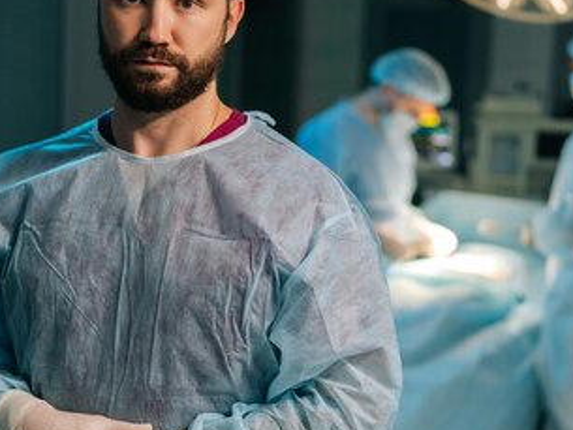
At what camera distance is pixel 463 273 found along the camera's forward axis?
3300 millimetres

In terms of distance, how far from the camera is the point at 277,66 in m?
5.91

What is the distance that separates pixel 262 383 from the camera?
52.9 inches

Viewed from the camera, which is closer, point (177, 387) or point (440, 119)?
point (177, 387)

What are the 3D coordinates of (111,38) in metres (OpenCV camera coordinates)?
(-0.20, -0.20, 1.27)

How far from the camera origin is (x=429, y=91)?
13.6ft

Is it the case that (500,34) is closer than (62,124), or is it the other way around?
(62,124)

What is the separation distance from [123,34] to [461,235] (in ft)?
9.52

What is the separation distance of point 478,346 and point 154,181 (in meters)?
1.68

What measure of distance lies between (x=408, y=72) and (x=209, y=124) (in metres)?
2.84

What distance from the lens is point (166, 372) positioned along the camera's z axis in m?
1.30

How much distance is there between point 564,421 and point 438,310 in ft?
1.49

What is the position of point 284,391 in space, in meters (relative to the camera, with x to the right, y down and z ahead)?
(0.00, 0.21, 1.32)

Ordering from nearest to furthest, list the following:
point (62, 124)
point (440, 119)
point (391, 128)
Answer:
point (62, 124)
point (391, 128)
point (440, 119)

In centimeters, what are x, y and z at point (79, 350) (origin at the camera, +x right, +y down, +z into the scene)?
(-24, 16, 133)

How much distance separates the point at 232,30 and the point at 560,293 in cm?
178

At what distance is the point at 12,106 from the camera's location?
117 inches

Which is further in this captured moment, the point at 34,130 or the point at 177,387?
the point at 34,130

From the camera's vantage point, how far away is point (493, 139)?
200 inches

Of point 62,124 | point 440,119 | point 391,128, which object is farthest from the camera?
point 440,119

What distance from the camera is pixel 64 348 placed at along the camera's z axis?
1.34 meters

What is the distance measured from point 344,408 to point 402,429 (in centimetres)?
114

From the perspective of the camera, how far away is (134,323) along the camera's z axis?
131 centimetres
